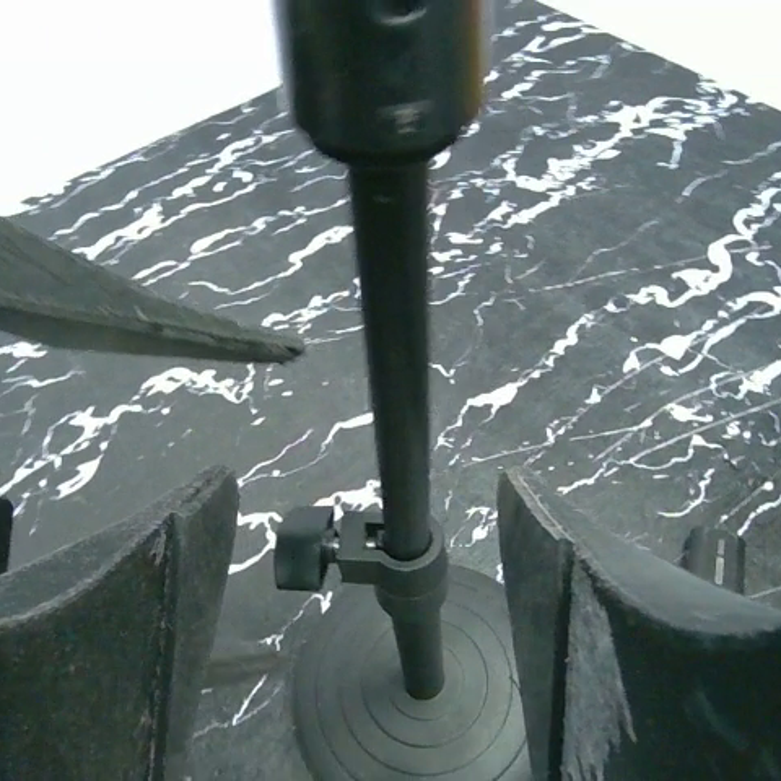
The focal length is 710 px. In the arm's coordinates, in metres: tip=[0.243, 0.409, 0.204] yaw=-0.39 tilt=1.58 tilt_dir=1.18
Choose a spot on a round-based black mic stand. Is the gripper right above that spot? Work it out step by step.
Round-based black mic stand: at (407, 690)
Spot straight below the gripper: (382, 560)
Error right in the image ≈ -0.005 m, after correcting for the viewing angle (in raw pixels, the point is right of the landing spot)
Error up in the image ≈ 0.011 m, after correcting for the viewing angle (in raw pixels, the point is below the landing spot)
Image right, in the arm's axes = (cos(yaw), sin(yaw)) = (cos(-0.39), sin(-0.39)) = (0.925, -0.380)
Image up, in the arm's axes = (-sin(yaw), cos(yaw)) = (0.380, 0.925)
Move = error right * image right + error up * image up = -0.005 * (0.925, -0.380) + 0.011 * (0.380, 0.925) = (0.000, 0.012) m
Goal = tip + move = (0.243, 0.409) + (0.000, 0.012) = (0.243, 0.421) m
Length of the move = sqrt(0.000^2 + 0.012^2) = 0.012 m
Lined up (within 0.02 m)? 0.012 < 0.02, so yes
